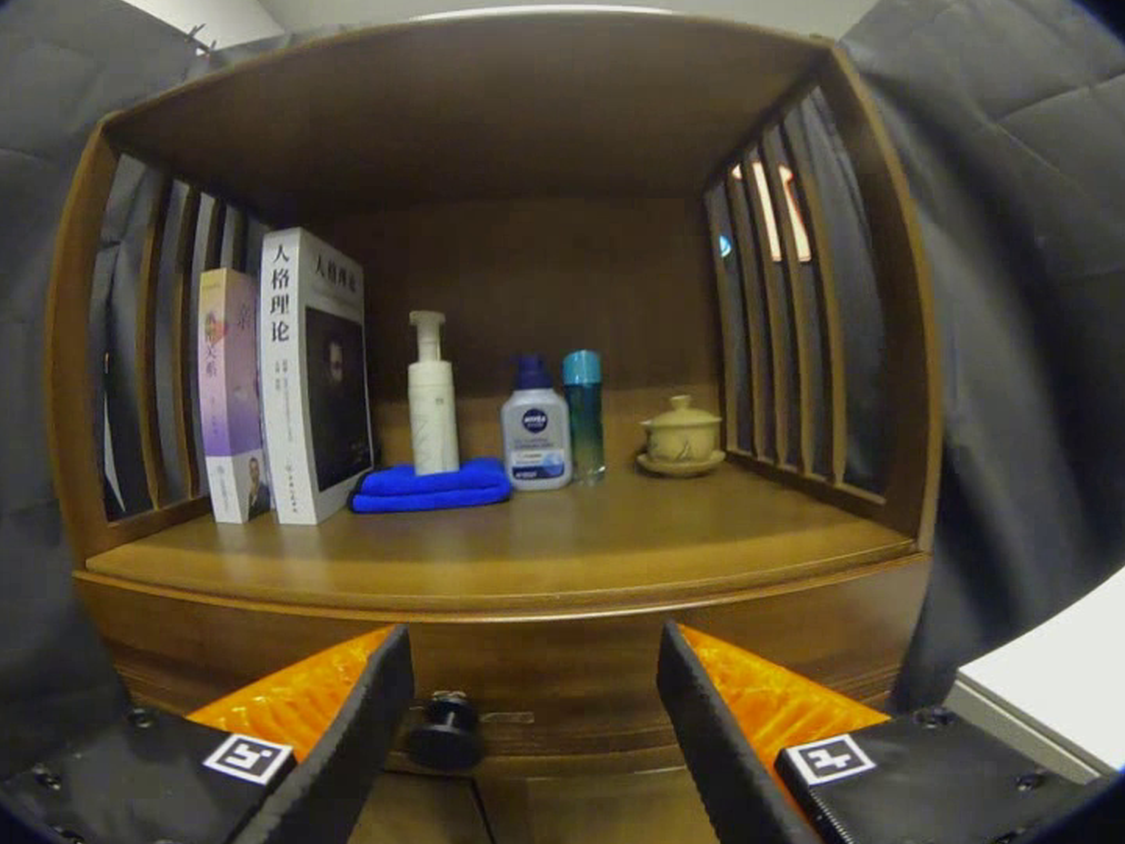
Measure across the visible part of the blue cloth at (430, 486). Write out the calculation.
Real size ≈ 13.4 cm
Opposite edges: (355, 494), (508, 478)
Size in the image = sqrt((508 - 355)^2 + (494 - 478)^2) = 154 px
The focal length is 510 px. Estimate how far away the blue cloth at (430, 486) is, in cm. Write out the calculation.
Depth = focal length * real size / size in the image = 510 * 13.4 / 154 = 44.4 cm
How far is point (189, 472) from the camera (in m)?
0.383
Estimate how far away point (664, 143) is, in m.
0.414
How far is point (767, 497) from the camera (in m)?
0.385
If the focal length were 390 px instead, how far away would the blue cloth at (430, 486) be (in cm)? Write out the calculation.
Depth = focal length * real size / size in the image = 390 * 13.4 / 154 = 33.9 cm
